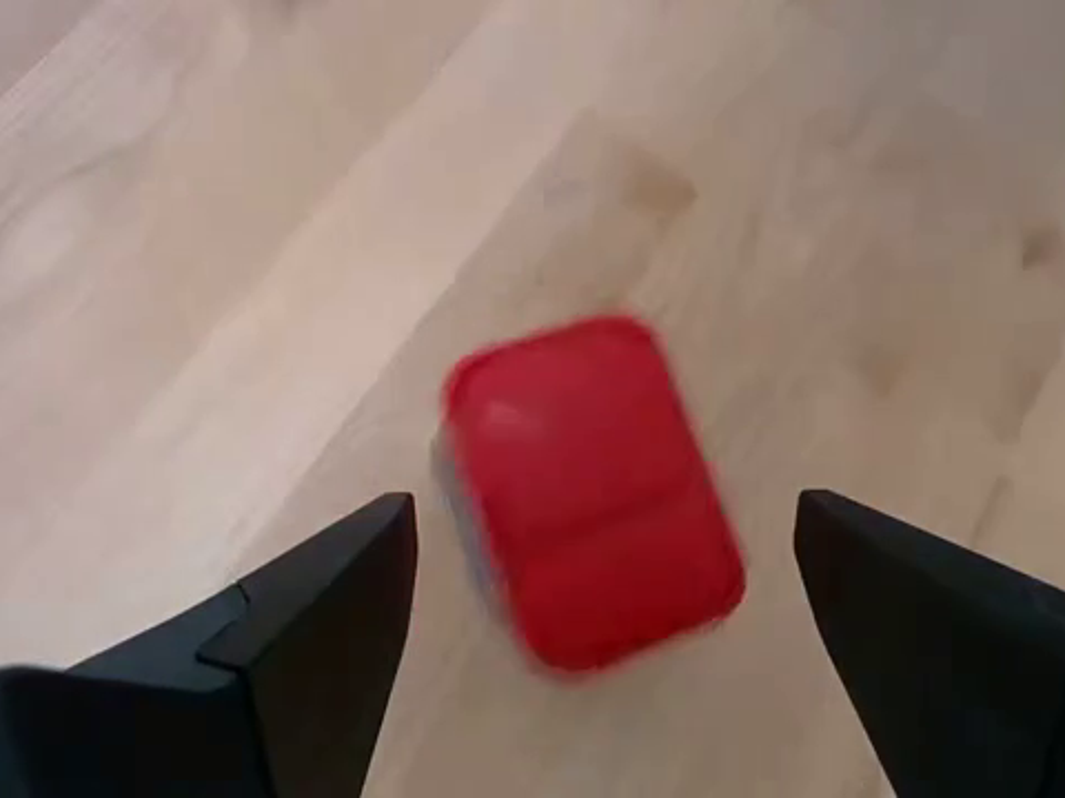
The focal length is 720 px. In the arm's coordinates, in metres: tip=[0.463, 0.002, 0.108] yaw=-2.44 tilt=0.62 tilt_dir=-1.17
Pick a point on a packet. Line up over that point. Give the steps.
Packet: pixel (591, 488)
Where the gripper would land: (556, 540)
Gap right in the image ≈ 0.006 m
Gap up in the image ≈ 0.009 m
Image right, in the arm's axes = (cos(yaw), sin(yaw)) = (cos(-2.44), sin(-2.44)) = (-0.764, -0.645)
Image up, in the arm's axes = (-sin(yaw), cos(yaw)) = (0.645, -0.764)
Move = gap right × image right + gap up × image up = 0.006 × (-0.764, -0.645) + 0.009 × (0.645, -0.764) = (0.001, -0.011) m
Target = tip + move = (0.463, 0.002) + (0.001, -0.011) = (0.464, -0.009) m
Length of the move = √(0.001² + (-0.011)²) = 0.011 m
Lined up already (within 0.02 m)? 0.011 < 0.02, so yes
